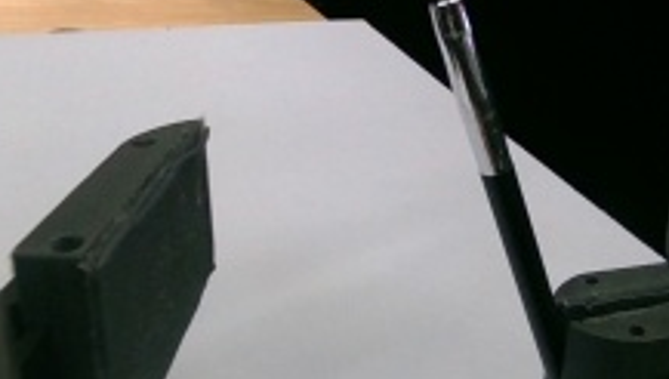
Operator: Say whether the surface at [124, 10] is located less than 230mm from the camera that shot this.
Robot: no
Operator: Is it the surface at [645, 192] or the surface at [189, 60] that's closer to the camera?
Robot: the surface at [189, 60]
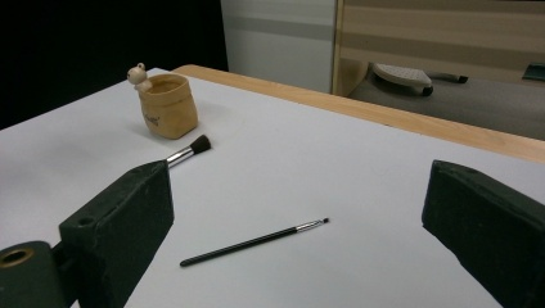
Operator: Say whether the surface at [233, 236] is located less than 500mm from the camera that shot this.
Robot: yes
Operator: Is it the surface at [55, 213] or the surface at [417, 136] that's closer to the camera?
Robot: the surface at [55, 213]
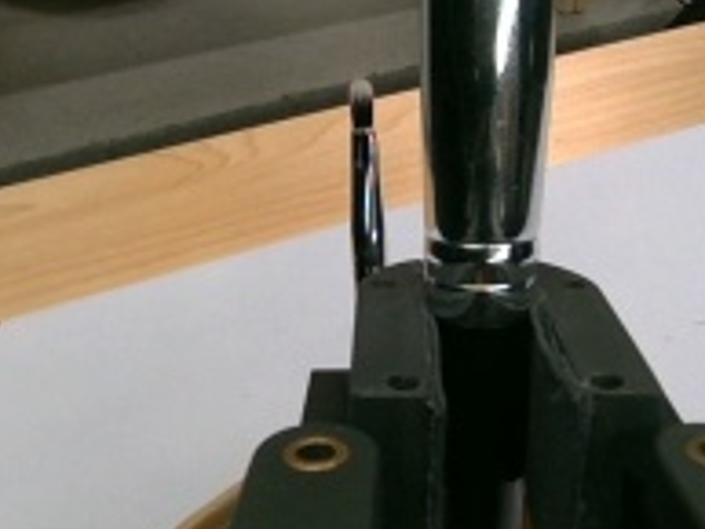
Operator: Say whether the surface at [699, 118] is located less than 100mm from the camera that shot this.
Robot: no
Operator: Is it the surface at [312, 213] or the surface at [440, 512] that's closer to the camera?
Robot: the surface at [440, 512]
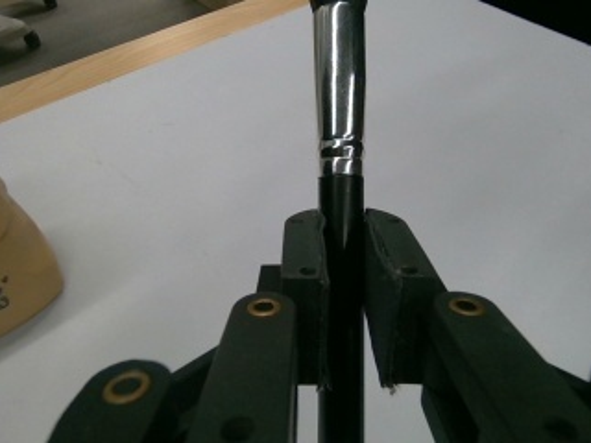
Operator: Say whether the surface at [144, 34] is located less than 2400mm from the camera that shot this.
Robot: yes
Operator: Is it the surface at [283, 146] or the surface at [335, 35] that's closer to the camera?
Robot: the surface at [335, 35]
